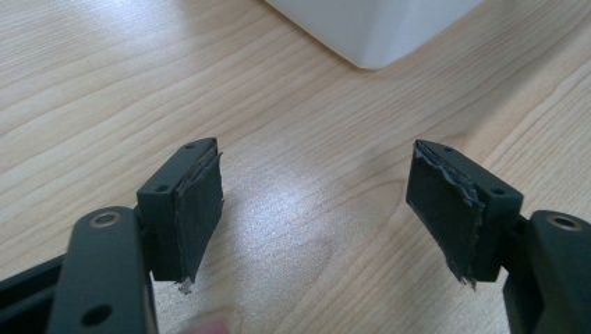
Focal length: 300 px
**how far is point (527, 148) from point (446, 288) in real life
Report lengths in millimeters. Number only.**
79

**Check: point (259, 206) nearer than 80 millimeters to camera? Return a boolean.**
False

**Estimate the real-world distance between point (34, 121) and point (285, 187). Report lengths in millimeters. Number only.**
113

**What's the z-distance of point (34, 121) from the camera in millimeters? Number only.**
131

**Estimate the camera's range to point (446, 288). Report lengths in millimeters. Number only.**
106

